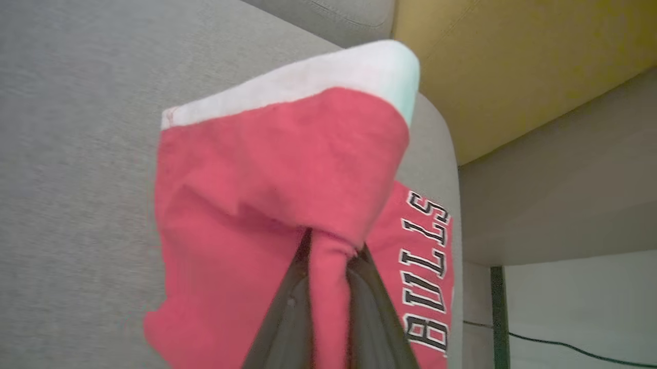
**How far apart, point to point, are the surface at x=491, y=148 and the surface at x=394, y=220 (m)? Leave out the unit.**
0.376

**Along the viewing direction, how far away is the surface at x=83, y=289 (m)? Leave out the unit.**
0.154

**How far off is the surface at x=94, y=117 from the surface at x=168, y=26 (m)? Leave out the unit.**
0.128

